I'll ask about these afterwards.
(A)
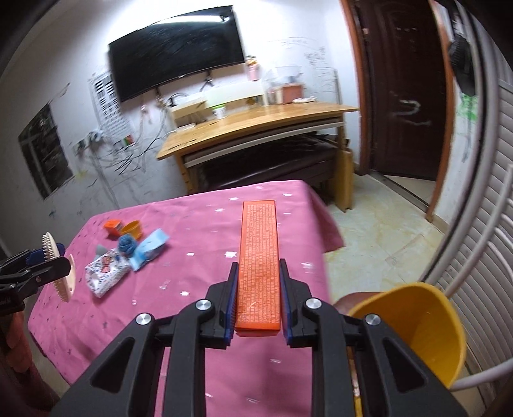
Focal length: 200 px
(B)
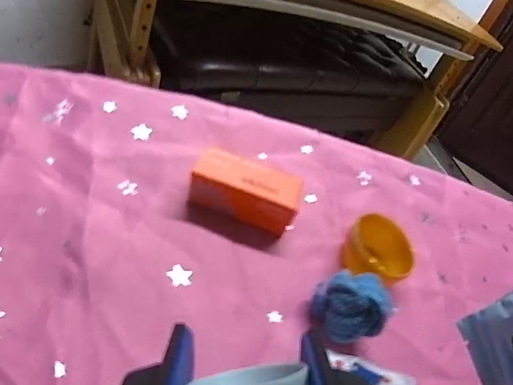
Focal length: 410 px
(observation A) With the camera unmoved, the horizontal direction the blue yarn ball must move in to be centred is right.
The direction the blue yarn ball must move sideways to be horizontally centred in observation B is left.
